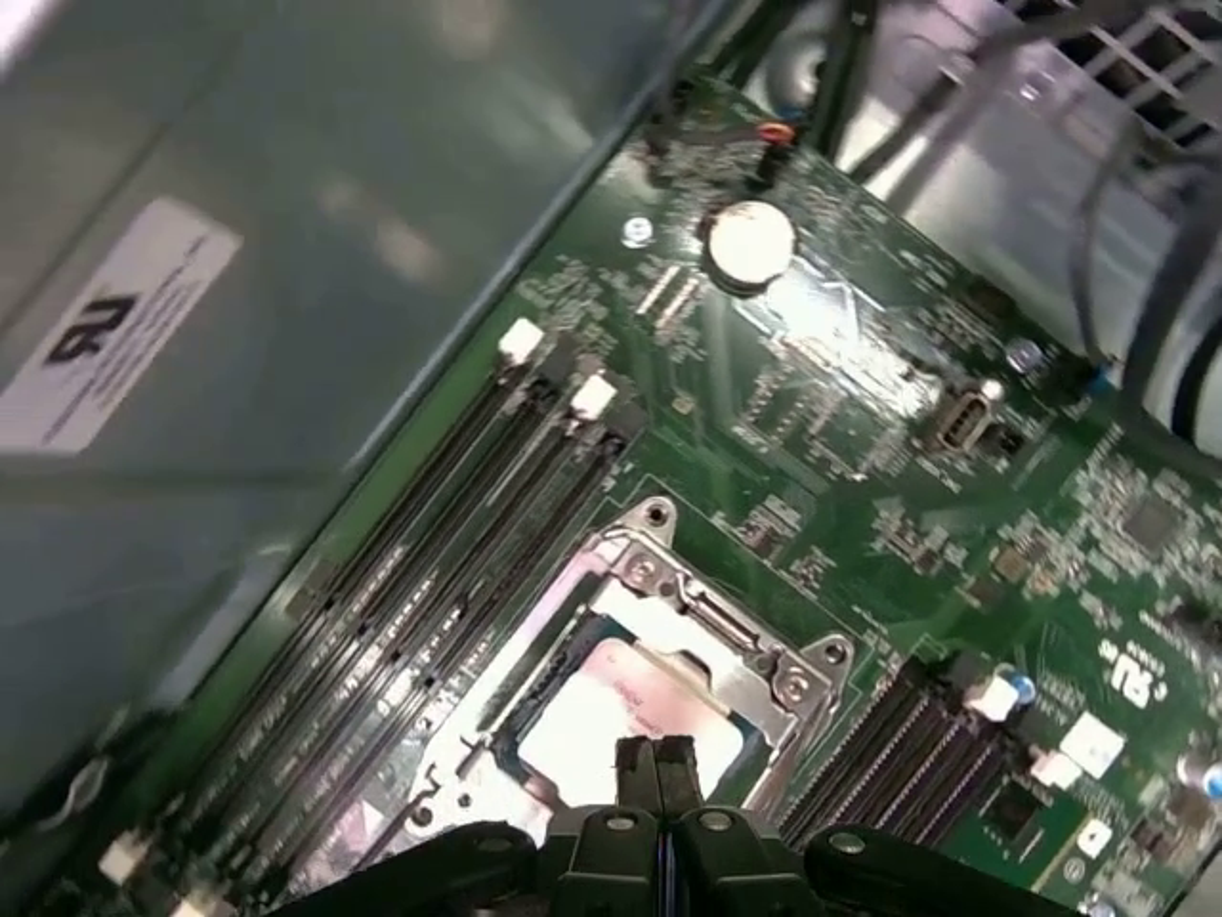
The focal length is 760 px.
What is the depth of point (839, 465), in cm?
18.9
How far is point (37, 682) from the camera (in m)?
0.116
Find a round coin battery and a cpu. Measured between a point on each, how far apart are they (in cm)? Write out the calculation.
Round coin battery: pixel (751, 241), depth ≈ 18.3 cm
Cpu: pixel (583, 707), depth ≈ 18.0 cm
Offset across the image ≈ 11.9 cm
Depth offset = 18.3 - 18.0 = 0.3 cm
Total distance = √(offset across the image² + depth offset²) = √(11.9² + 0.3²) = 11.9 cm
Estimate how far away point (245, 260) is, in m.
0.087
